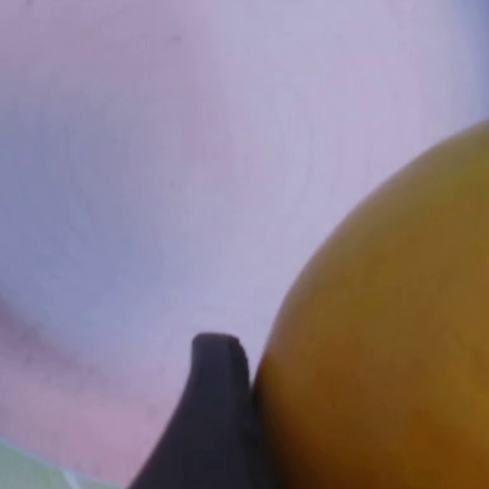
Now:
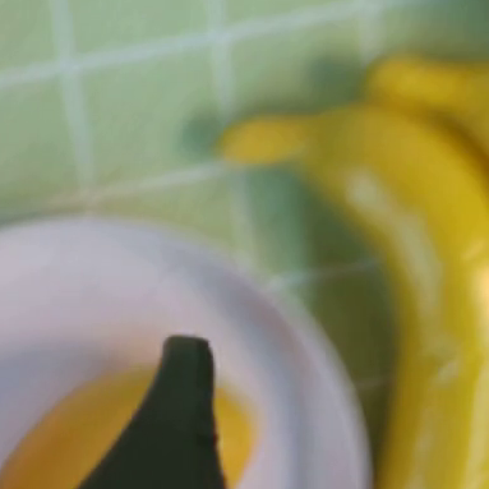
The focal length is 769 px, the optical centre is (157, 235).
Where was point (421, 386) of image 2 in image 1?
out of view
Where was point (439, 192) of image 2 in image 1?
out of view
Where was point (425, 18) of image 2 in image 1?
out of view
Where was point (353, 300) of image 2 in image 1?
out of view
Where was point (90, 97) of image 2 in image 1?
out of view
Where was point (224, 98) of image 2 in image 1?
out of view
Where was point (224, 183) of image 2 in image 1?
out of view
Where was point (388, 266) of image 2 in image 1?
out of view
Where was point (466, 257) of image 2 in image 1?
out of view
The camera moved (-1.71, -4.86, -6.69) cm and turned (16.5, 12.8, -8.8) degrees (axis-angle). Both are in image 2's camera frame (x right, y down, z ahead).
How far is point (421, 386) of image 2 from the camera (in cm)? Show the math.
Match in image 1: out of view, so can't triangulate
Depth ≈ 22.7 cm
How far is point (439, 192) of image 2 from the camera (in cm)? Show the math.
Match in image 1: out of view, so can't triangulate
Depth ≈ 21.6 cm
